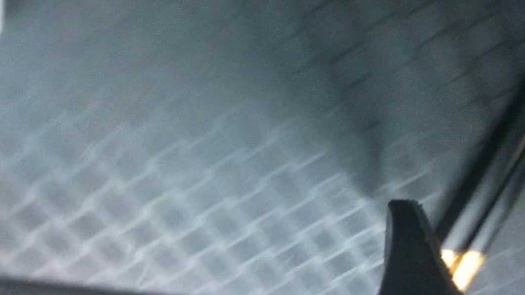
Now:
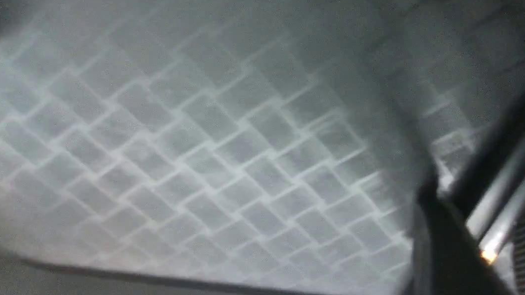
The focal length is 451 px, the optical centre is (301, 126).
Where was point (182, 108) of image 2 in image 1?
[161, 111]
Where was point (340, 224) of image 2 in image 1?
[293, 232]
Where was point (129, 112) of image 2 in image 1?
[111, 112]
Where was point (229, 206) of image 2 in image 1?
[191, 210]
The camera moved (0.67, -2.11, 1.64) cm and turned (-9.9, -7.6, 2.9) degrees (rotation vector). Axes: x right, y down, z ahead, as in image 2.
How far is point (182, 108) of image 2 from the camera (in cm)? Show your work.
In image 1: (161, 111)
Lens distortion: small
Without the rotation = (161, 111) rotated by (9.9, 7.6, -2.9) degrees = (220, 39)
Parallax in y = 39 - 108 = -69 px
Pixels from centre = 39 - 126 = -87 px
Depth = (focal length * move down - pixels from centre * move ahead) / parallax = (451 * (-2.11) - (-87) * 1.64) / (-69) = (-951.61 - (-142.68)) / (-69) = -808.93 / (-69) = 11.7 cm
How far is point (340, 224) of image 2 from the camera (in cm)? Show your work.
In image 1: (293, 232)
Lens distortion: small
Without the rotation = (293, 232) rotated by (9.9, 7.6, -2.9) degrees = (356, 151)
Parallax in y = 151 - 224 = -73 px
Pixels from centre = 151 - 126 = 25 px
Depth = (focal length * move down - pixels from centre * move ahead) / parallax = (451 * (-2.11) - 25 * 1.64) / (-73) = (-951.61 - 41) / (-73) = -992.61 / (-73) = 13.6 cm
